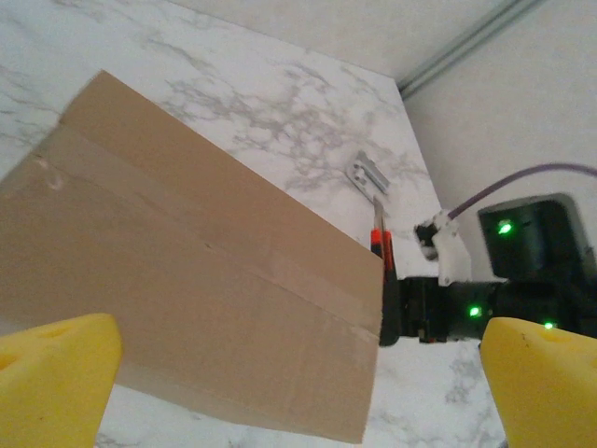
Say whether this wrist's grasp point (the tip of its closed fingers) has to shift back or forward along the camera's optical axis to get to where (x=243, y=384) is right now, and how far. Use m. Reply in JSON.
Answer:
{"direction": "forward", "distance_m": 0.095}

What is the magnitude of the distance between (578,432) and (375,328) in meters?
0.196

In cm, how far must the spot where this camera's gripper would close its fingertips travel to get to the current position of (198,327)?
10.6

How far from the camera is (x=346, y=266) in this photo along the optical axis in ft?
0.852

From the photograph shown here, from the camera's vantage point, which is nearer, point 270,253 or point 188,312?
point 188,312

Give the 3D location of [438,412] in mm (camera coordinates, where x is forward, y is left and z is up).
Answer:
(514, -201, -270)

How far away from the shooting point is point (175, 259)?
0.189 metres

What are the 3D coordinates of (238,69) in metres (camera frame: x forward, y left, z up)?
(0.508, 0.082, 0.213)

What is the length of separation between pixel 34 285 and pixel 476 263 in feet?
2.406

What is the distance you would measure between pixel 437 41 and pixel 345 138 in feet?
0.989

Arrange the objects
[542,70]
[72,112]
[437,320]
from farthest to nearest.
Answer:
[542,70], [437,320], [72,112]

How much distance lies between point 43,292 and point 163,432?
8.35 inches

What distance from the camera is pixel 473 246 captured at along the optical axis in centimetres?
72.1

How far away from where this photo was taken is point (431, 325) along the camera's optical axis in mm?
351

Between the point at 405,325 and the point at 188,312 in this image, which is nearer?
the point at 188,312

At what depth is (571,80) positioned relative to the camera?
1.950 feet

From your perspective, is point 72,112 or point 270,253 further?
point 270,253

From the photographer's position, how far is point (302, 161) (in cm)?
52.2

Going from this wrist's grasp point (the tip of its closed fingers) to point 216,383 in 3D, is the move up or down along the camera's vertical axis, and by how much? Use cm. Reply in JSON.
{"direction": "down", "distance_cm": 5.1}

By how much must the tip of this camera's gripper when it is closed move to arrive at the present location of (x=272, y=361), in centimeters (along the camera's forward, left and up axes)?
(10.8, 1.5, -4.8)

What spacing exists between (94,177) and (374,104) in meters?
0.613

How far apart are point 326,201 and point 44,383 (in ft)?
1.532

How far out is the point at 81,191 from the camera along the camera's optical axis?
6.80 inches

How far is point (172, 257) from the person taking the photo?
18.8 cm

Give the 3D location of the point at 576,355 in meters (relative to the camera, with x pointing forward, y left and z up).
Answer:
(0.070, -0.054, -0.026)

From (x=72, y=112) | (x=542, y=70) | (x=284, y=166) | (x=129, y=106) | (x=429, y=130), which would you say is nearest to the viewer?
(x=72, y=112)

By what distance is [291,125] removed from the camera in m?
0.534
